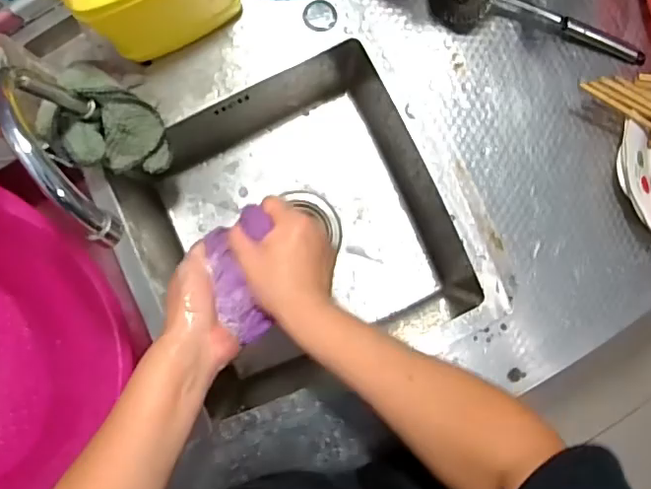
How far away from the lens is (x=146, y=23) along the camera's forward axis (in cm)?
56.1

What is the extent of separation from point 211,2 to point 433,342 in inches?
16.62

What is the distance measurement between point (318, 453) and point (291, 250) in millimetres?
254

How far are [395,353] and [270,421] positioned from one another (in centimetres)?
22.5

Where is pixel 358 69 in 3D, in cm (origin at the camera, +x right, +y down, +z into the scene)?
(4.4, -20.2, 69.1)

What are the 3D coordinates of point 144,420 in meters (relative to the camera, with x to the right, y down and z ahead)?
(-0.127, 0.131, 0.418)

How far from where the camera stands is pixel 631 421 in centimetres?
166.1

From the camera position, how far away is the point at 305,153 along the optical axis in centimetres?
81.1

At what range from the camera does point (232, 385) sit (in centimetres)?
76.0

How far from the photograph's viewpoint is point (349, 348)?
18.31 inches

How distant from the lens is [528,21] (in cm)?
63.5

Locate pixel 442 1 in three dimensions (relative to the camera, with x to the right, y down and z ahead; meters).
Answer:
(0.138, -0.255, 0.614)

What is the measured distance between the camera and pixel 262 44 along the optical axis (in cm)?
63.0

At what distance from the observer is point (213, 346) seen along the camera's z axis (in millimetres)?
478

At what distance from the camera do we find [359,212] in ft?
2.643
